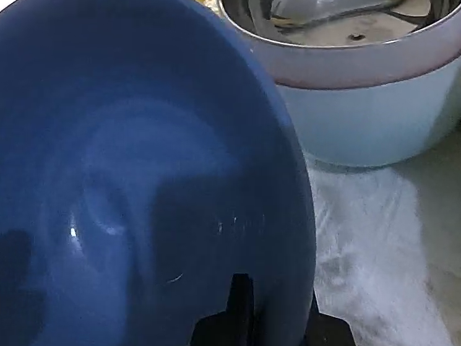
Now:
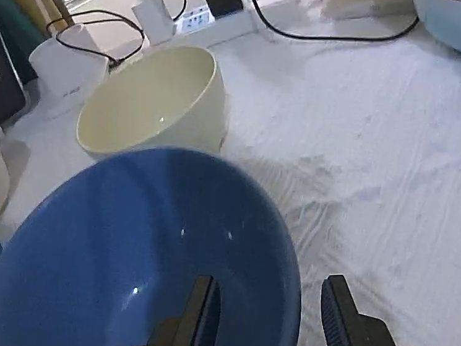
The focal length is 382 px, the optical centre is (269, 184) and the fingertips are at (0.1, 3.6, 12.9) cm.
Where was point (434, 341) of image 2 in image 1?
out of view
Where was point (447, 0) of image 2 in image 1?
[301, 91]
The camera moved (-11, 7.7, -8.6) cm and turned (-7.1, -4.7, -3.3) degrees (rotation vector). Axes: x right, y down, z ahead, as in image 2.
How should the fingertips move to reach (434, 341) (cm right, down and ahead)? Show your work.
In image 1: out of view, so can't triangulate
Depth ≈ 16.3 cm
Right of the camera ≈ 8.1 cm
Down from the camera ≈ 7.7 cm
From the fingertips = (right, down, depth) − fingertips = (8.1, 7.7, 16.3) − (0.1, 3.6, 12.9) = (8.0, 4.1, 3.4) cm
Would the fingertips close on that exact spot? no
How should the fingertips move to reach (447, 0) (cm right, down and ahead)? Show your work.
In image 1: (301, 91)
Lens distortion: too large to triangulate
Depth ≈ 23.1 cm
Right of the camera ≈ 12.9 cm
Down from the camera ≈ -13.3 cm
From the fingertips = (right, down, depth) − fingertips = (12.9, -13.3, 23.1) − (0.1, 3.6, 12.9) = (12.8, -16.9, 10.2) cm
Would the fingertips close on that exact spot? no
